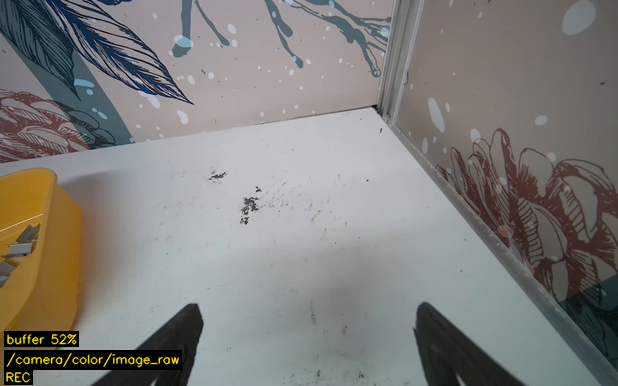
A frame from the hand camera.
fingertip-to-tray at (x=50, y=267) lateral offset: left by 9.7 in
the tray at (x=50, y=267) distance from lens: 8.2 in
